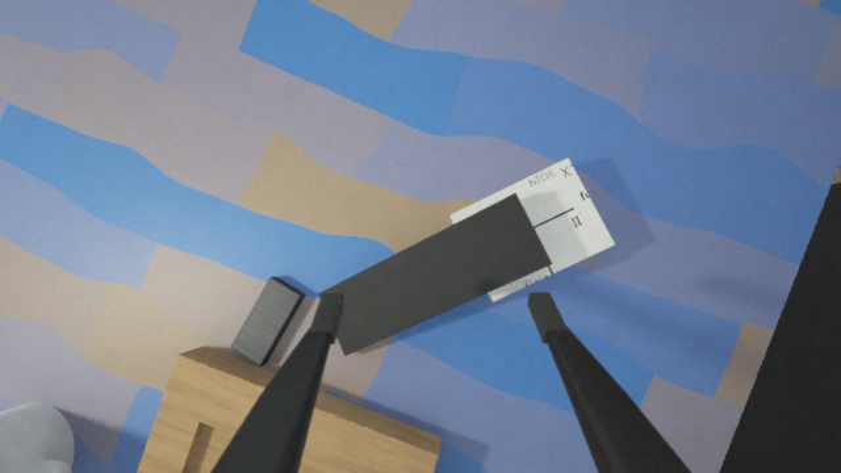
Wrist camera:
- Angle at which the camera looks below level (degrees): 83 deg
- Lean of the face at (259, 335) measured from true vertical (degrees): 90 deg
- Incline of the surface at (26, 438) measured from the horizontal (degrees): 90 deg
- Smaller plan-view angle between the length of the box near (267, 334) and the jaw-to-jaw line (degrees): 60 deg
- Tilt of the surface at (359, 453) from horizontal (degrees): 0 deg
